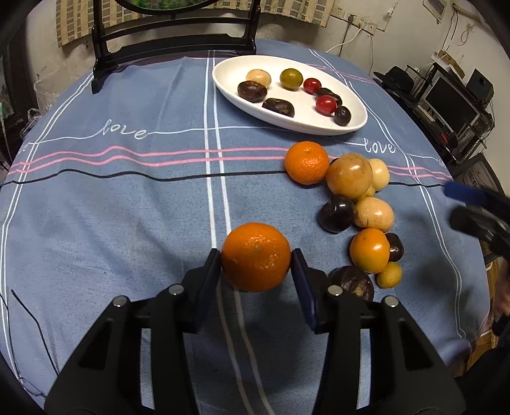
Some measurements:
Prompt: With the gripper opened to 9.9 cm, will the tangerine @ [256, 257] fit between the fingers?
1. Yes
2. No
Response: 1. Yes

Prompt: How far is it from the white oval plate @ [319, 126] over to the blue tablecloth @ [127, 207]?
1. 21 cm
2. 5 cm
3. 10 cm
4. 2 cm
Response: 1. 21 cm

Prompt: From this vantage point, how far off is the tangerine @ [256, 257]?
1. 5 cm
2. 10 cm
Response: 2. 10 cm

